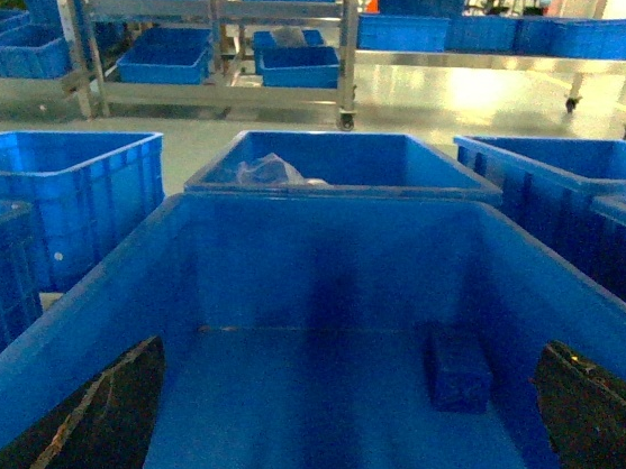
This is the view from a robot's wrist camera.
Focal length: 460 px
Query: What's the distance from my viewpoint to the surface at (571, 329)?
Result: about 29.3 cm
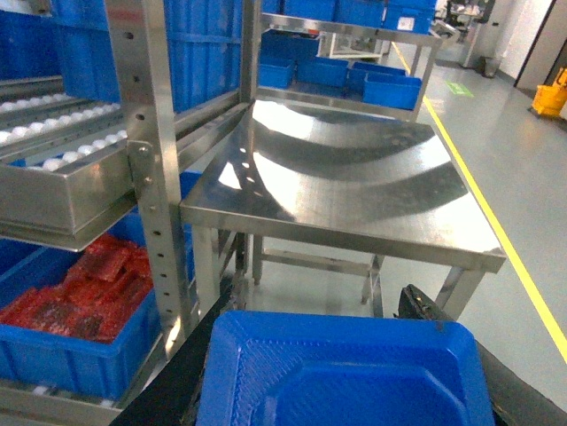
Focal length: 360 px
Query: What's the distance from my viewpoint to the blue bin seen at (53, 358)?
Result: about 69.3 cm
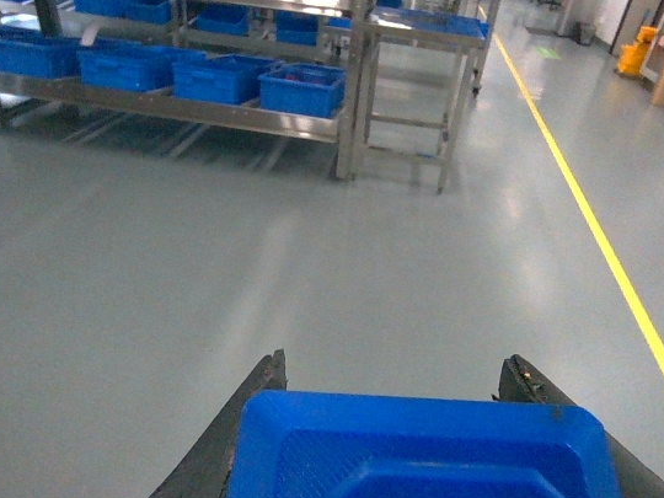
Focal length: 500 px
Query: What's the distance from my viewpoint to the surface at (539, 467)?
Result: about 6.9 cm
